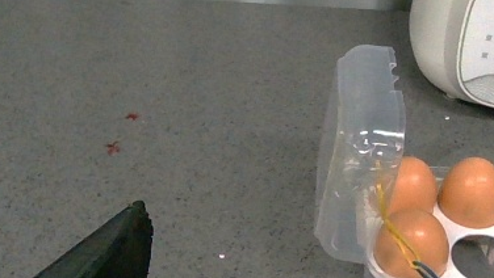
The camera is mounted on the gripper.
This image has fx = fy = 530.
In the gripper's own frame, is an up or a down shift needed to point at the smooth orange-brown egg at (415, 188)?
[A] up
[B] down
[B]
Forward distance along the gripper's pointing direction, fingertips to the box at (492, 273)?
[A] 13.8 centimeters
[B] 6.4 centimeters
[A]
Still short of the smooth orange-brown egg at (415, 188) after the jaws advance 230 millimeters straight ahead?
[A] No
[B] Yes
[A]
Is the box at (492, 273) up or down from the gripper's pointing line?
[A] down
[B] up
[A]
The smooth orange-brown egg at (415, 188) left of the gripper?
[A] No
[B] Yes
[A]
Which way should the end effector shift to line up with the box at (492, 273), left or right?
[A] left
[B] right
[B]
